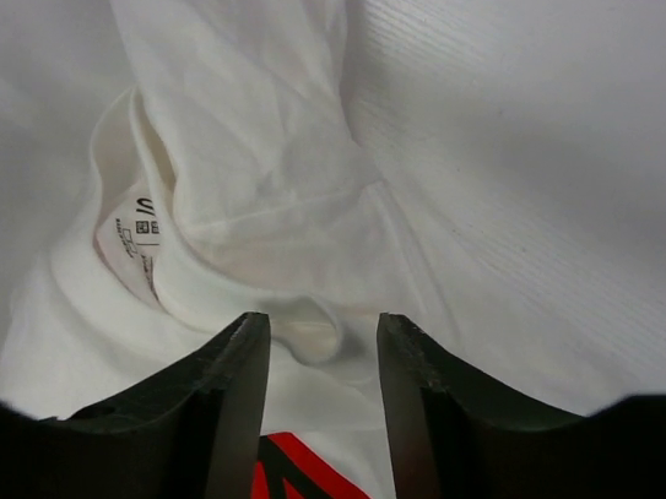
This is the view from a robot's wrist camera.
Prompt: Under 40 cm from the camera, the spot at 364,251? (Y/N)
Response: Y.

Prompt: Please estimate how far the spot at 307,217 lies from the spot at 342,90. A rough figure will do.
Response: 7 cm.

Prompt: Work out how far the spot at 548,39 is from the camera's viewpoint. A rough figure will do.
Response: 20 cm.

